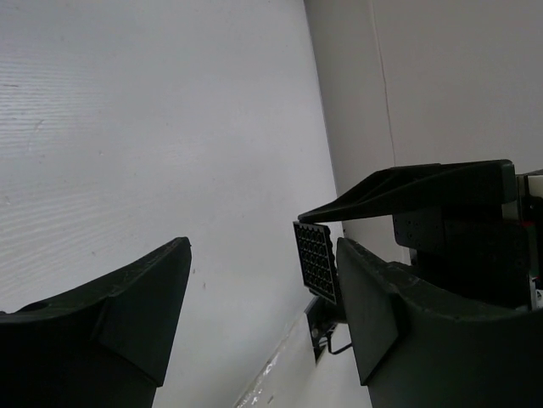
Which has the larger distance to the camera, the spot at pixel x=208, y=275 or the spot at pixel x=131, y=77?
spot at pixel x=208, y=275

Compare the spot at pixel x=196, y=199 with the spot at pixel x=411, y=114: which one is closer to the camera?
spot at pixel x=196, y=199

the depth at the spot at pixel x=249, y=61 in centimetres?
55

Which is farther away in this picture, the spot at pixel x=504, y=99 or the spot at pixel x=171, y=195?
spot at pixel x=504, y=99

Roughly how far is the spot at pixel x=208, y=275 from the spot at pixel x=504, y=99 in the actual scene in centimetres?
76

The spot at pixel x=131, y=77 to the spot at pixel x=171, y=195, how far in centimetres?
13

